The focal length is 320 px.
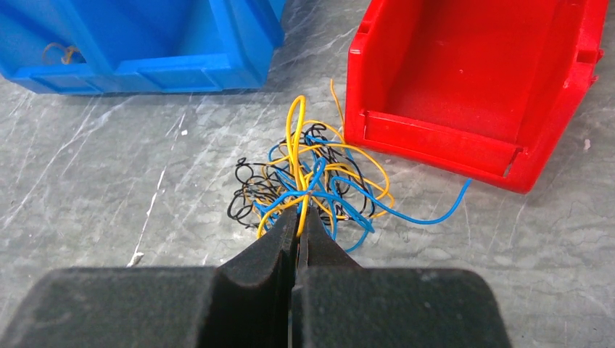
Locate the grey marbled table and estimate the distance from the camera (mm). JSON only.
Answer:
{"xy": [109, 188], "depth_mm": 324}

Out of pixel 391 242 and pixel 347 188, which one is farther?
pixel 347 188

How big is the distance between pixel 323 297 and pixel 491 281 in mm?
211

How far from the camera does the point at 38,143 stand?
0.382 meters

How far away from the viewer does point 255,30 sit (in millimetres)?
265

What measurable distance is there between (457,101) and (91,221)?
14.24 inches

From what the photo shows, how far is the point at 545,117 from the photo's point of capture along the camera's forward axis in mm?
163

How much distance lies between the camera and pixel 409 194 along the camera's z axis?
231 mm

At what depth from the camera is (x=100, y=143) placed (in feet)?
1.146

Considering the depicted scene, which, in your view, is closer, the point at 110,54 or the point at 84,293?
the point at 84,293

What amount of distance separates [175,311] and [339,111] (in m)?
0.250

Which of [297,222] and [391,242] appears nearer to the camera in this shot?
[297,222]

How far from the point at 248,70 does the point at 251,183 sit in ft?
0.308

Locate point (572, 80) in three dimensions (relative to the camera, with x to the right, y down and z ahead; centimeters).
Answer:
(12.3, -4.4, 14.7)

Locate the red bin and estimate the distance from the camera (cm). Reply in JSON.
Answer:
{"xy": [435, 138], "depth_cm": 19.6}

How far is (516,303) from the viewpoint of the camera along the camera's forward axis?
192 millimetres

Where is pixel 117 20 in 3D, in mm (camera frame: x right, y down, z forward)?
(-182, -141, 290)

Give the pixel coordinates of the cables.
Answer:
(312,185)

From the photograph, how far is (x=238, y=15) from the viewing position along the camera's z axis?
23.5 cm

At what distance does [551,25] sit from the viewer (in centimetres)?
23.4
